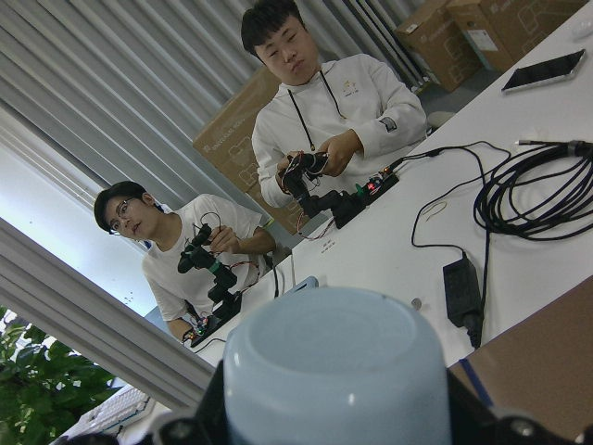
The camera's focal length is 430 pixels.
Compute the depth of the surface at (157, 229) in camera coordinates. (in m) Tell me briefly. -> Roughly 1.47 meters.
Give me the depth of the surface at (377, 313). (in m) Tell me briefly. -> 0.13 meters, roughly.
Depth ordering question: the surface at (521, 306) in front of the surface at (185, 48) relative to the camera? True or false? -> True
How far is the surface at (113, 101) located from the surface at (157, 229)? (in m) Tell me briefly. -> That's roughly 2.09 meters.
How much is the distance from the surface at (185, 48) to the surface at (377, 313)? (in m) Tell me briefly. -> The distance is about 3.24 meters.
How far off is the surface at (102, 410) from whoever took this picture? (in m) Tell me briefly. -> Maybe 1.33 meters.
